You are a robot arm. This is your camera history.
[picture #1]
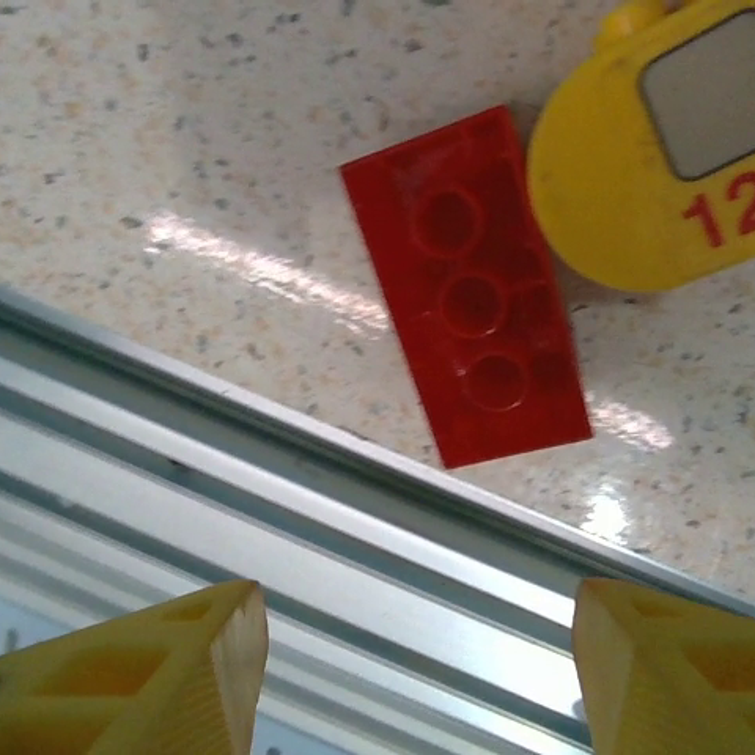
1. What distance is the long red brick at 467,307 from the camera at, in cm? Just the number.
11.9
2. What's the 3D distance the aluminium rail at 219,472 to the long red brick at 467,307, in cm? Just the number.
9.0
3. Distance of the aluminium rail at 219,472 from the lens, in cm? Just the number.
17.0
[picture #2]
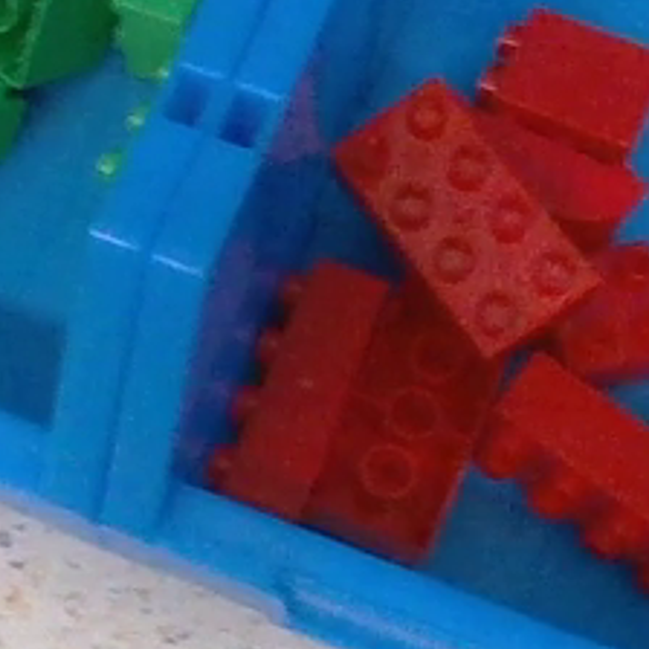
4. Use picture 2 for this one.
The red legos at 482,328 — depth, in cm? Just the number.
25.7
